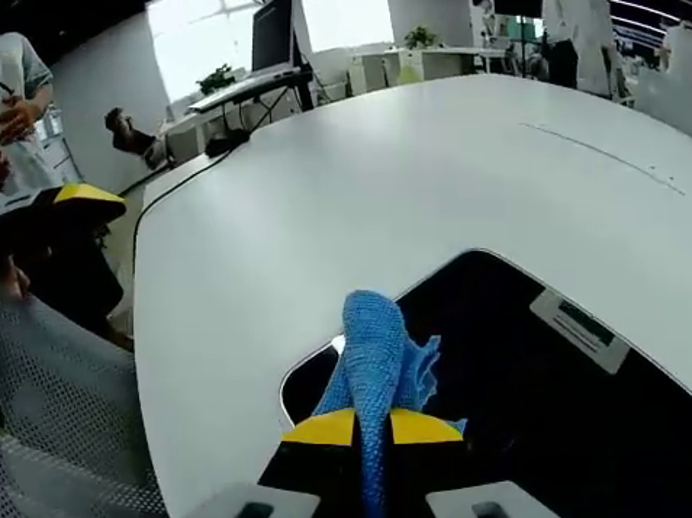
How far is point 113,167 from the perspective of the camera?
133.72 inches

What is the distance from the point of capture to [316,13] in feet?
12.190

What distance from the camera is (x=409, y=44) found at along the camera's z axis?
11.105 ft

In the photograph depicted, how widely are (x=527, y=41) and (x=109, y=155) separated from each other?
5727 millimetres

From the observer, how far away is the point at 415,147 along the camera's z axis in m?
0.360

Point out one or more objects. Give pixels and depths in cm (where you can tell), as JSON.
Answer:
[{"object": "grey mesh chair", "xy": [35, 430]}, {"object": "mirror", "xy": [554, 430]}, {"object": "cleaning cloth", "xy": [377, 357], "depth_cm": 11.2}]

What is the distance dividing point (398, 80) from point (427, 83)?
364.8cm

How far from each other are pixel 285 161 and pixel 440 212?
0.823 feet

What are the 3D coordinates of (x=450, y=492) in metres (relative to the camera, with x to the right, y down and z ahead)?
(0.023, 0.052, 0.051)

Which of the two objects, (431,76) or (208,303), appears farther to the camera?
(431,76)

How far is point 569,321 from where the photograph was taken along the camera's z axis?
0.132 metres

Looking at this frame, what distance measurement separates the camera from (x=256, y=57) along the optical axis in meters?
0.814

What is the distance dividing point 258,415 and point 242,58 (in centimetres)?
449.1

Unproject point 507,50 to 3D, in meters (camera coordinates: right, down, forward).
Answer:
(1.982, -2.670, 2.790)

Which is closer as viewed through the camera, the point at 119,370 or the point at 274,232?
the point at 119,370

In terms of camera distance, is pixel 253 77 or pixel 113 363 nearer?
pixel 113 363

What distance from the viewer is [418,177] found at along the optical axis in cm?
29.1

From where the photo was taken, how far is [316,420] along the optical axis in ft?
0.295
